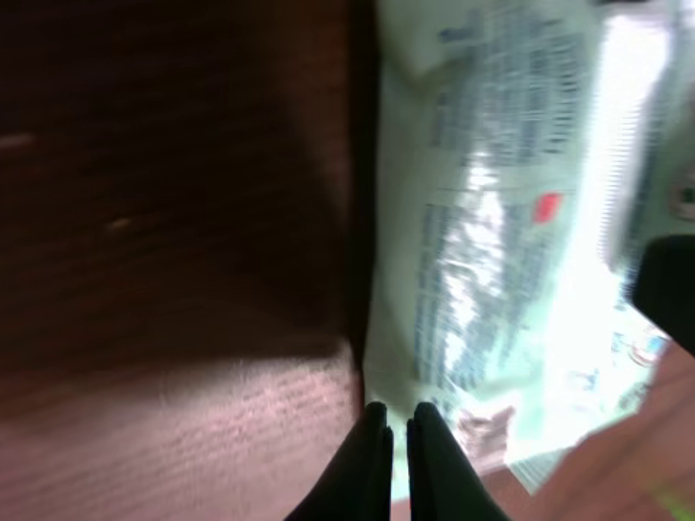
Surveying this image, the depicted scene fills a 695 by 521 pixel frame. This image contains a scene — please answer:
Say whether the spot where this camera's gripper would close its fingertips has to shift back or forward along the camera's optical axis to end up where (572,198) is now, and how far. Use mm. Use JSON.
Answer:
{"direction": "back", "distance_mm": 17}

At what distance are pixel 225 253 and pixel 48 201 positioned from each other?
27 mm

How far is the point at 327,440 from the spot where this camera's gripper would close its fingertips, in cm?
2.4

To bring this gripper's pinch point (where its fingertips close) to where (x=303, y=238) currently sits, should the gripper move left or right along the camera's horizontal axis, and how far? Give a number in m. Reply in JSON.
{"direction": "left", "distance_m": 0.017}

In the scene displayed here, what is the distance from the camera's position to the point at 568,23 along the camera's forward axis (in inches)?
2.54

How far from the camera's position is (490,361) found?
9.0 centimetres

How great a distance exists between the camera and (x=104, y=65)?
0.232 ft

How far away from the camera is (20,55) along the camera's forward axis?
68 mm

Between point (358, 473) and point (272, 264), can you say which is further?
point (272, 264)

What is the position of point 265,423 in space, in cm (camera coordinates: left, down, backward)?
(1.8, 3.6, -10.5)

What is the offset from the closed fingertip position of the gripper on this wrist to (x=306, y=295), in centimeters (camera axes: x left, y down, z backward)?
(1.7, -2.7, -0.1)

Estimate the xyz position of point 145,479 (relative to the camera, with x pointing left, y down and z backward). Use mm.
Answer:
(41, 45, -100)

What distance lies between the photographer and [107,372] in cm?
8.9

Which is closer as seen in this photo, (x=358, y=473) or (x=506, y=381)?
(x=358, y=473)

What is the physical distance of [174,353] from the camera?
0.092 metres

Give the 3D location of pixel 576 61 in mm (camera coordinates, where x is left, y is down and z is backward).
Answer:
(-34, -30, -67)

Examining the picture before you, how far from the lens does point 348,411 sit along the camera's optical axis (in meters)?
0.111

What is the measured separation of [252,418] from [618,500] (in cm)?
16.1

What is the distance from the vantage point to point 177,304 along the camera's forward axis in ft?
0.288

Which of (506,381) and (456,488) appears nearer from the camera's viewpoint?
(456,488)

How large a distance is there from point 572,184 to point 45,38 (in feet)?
0.266

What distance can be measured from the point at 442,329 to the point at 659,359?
110mm

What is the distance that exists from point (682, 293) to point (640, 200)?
19 millimetres

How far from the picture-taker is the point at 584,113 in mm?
71

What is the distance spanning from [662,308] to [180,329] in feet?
0.300
